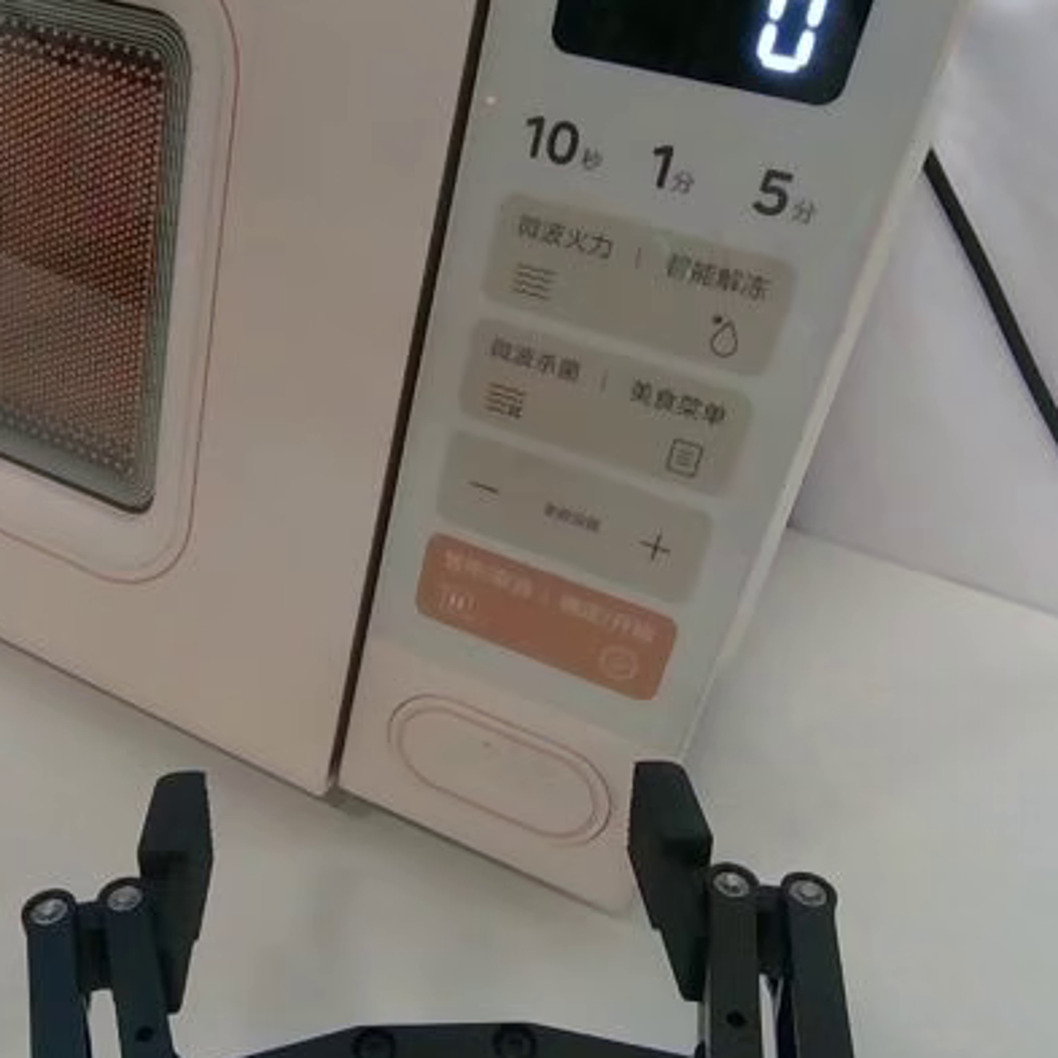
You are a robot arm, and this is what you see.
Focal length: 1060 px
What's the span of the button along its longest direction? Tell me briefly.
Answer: About 5.7 cm.
